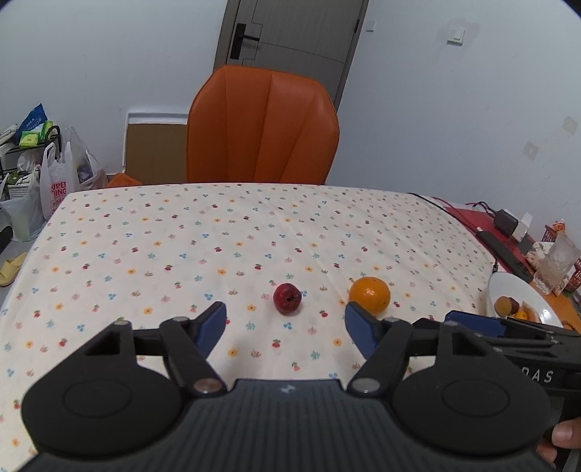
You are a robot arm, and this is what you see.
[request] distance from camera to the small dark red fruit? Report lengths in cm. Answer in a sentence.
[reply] It's roughly 22.7cm from the lens.
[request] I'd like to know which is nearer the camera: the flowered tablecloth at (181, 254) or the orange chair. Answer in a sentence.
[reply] It's the flowered tablecloth.
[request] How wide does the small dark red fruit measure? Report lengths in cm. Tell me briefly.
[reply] Just about 2.5cm.
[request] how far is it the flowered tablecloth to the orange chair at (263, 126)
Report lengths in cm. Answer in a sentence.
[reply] The distance is about 70.8cm.
